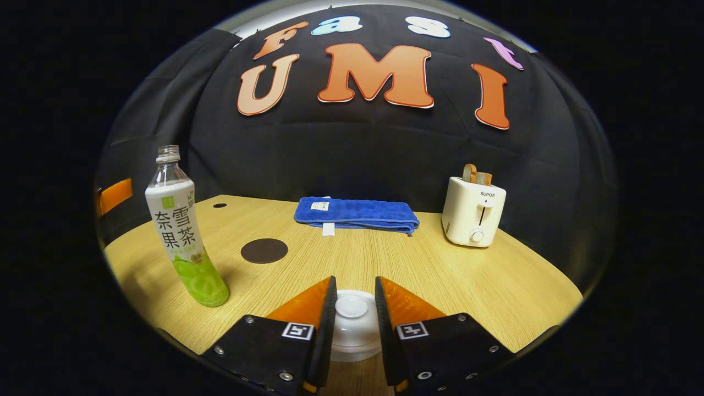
**Question:** When you look at this picture and think about how far things are from the camera, which would you say is nearer, the surface at [311, 166] or the round coaster at [264, 249]?
**Answer:** the round coaster at [264, 249]

**Question:** distance from camera to the surface at [237, 91]?
**Answer:** approximately 52.9 cm

**Question:** How far back from the lens is the teacup lid at [352, 322]?
**Answer:** approximately 11.0 cm

**Question:** Estimate the camera's range to the surface at [306, 114].
**Answer:** approximately 53.8 cm

**Question:** For this image, determine the depth of the surface at [226, 170].
**Answer:** approximately 64.9 cm

